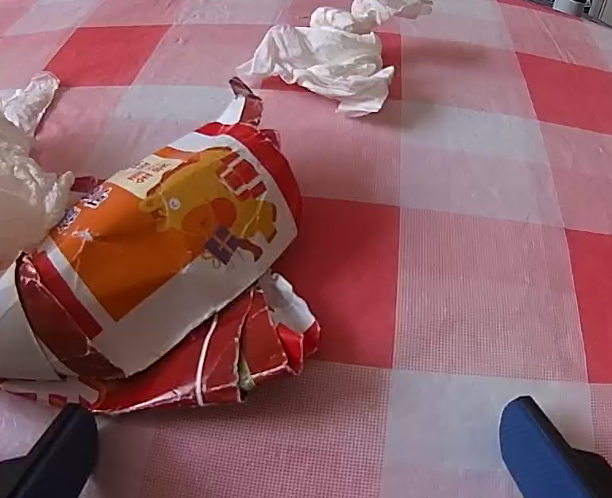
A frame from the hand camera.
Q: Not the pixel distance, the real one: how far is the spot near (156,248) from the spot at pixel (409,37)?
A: ~16 centimeters
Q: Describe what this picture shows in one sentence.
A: Crumpled red, white and orange printed packaging and wadded white tissues lie on a red and white checkered tablecloth, with two dark blue gripper tips at the bottom edge.
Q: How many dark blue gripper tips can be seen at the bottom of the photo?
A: There are two dark blue gripper tips.
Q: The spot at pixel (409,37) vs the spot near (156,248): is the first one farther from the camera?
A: Yes
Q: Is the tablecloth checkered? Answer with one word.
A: Yes
